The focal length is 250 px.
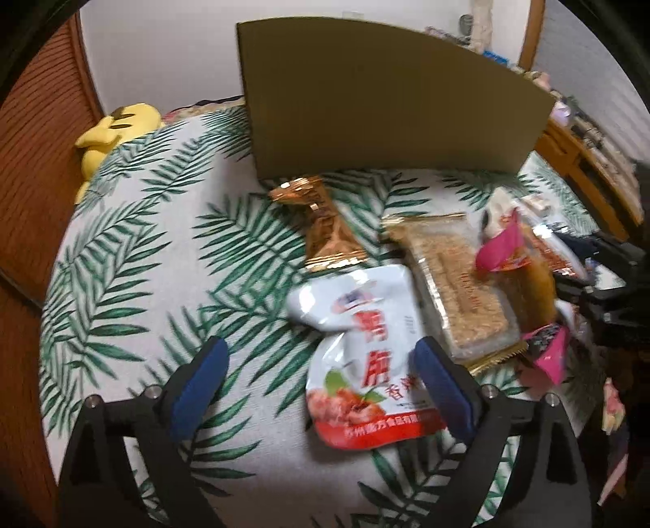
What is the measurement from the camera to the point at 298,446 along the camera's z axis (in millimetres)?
92

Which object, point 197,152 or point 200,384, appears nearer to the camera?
point 200,384

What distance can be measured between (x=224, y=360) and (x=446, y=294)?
0.373ft

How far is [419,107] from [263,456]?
0.769 feet

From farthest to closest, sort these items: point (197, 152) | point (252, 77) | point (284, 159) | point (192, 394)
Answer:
point (197, 152) → point (284, 159) → point (252, 77) → point (192, 394)

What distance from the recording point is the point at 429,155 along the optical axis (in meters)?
0.191

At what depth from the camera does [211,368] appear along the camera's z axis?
0.092 m

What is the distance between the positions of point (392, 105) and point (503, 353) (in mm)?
172

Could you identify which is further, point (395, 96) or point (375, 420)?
point (395, 96)

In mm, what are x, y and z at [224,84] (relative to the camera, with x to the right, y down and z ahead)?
(-705, -1338, 1329)

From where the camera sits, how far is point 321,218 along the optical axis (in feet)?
0.466

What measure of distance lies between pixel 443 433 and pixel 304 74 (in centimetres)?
21.2

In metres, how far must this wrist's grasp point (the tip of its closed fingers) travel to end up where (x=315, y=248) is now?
0.049

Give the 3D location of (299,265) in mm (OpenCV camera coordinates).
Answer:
(-13, -3, 143)

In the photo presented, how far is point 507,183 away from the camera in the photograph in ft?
0.694

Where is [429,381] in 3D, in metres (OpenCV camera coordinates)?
(0.045, 0.046, 0.090)

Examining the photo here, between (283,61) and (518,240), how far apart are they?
173mm

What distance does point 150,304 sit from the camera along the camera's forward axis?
12.5 cm

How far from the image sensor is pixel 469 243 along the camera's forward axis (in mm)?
135

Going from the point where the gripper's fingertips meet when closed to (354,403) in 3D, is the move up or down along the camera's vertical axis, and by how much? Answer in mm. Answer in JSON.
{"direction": "down", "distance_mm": 19}

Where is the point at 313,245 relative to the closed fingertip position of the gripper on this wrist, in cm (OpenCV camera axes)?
(-0.5, -4.9, 1.2)

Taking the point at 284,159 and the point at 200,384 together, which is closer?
the point at 200,384

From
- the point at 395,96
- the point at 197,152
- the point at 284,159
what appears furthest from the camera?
the point at 197,152

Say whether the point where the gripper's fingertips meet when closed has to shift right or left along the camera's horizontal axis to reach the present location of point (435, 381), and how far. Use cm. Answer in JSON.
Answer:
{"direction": "right", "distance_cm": 4.5}

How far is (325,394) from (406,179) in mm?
174

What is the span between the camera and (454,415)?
6.7cm

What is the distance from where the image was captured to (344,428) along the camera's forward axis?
0.085 metres
